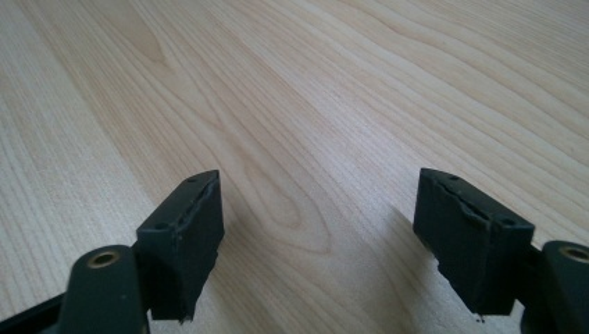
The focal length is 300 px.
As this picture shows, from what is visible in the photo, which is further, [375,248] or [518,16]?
[518,16]

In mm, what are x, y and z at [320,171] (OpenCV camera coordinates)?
(10, 2, 118)

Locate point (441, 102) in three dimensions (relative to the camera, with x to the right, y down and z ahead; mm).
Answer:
(67, -29, 137)

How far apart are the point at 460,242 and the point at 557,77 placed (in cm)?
13.0

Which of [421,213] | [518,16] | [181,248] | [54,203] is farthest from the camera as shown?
[518,16]

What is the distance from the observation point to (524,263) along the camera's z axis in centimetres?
6.1

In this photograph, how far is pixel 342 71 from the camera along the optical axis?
0.146 meters

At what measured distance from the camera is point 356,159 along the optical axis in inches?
4.77

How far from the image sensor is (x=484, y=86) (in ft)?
0.463

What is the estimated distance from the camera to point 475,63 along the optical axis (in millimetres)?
149

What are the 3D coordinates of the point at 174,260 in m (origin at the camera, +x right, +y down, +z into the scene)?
(-0.024, 0.019, 0.060)

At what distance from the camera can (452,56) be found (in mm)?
151

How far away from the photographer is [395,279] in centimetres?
9.8

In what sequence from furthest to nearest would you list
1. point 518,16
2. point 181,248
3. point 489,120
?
point 518,16 > point 489,120 > point 181,248

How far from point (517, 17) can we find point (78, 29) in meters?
0.241

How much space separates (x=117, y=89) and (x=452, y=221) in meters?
0.146

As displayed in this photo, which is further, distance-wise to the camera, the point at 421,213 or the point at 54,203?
the point at 54,203

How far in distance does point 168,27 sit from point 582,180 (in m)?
0.202

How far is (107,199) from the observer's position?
11.2 centimetres

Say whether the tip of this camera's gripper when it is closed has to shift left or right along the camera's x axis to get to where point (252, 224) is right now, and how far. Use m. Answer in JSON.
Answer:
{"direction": "left", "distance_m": 0.024}

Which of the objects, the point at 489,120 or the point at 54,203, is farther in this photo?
the point at 489,120

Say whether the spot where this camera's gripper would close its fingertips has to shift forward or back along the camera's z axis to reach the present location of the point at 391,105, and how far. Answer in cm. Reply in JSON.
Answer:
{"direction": "forward", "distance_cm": 2.3}

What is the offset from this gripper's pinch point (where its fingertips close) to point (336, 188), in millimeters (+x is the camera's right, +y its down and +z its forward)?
(7, 2, 2)

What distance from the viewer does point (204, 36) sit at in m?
0.158

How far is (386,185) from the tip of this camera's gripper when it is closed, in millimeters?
27

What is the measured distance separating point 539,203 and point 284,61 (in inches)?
4.82

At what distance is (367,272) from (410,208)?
0.096ft
